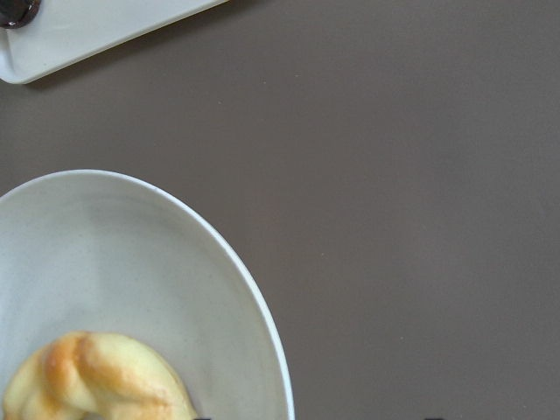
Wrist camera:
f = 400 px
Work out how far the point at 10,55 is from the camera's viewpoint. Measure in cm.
39.9 cm
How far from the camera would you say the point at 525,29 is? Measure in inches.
11.2 in
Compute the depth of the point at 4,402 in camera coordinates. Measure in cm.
21.4 cm
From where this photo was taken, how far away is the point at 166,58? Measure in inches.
14.1 in
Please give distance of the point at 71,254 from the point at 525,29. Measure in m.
0.328 m
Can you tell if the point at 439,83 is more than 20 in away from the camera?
nope
